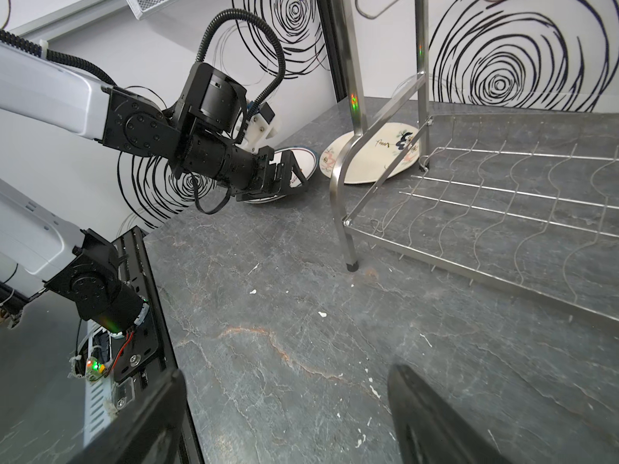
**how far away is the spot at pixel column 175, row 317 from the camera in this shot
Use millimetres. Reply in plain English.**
The estimated depth of the spot at pixel column 175, row 317 from the camera is 397 millimetres.

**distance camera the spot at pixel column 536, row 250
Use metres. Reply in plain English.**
The camera is separated from the spot at pixel column 536, row 250 by 0.320 metres.

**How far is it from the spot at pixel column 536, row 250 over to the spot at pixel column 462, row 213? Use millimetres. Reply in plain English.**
Measured point to point, the spot at pixel column 536, row 250 and the spot at pixel column 462, row 213 are 89 millimetres apart.

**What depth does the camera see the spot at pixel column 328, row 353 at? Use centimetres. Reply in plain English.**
The estimated depth of the spot at pixel column 328, row 353 from the camera is 29.9 centimetres.

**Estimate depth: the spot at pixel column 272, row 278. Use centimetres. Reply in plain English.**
From the viewpoint of this photo, the spot at pixel column 272, row 278 is 39.7 centimetres away.

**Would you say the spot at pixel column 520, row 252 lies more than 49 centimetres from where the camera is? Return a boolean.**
false

